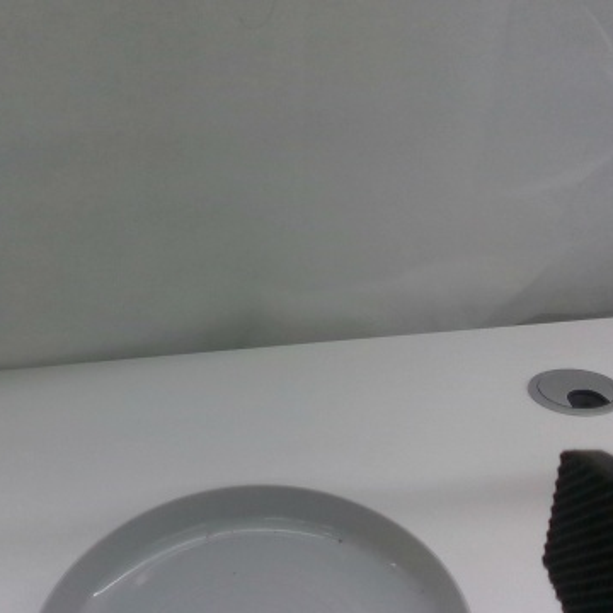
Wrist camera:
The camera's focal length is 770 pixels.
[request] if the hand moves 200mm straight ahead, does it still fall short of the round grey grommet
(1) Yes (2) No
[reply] (1) Yes
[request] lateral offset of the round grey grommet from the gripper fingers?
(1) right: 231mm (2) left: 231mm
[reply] (1) right: 231mm
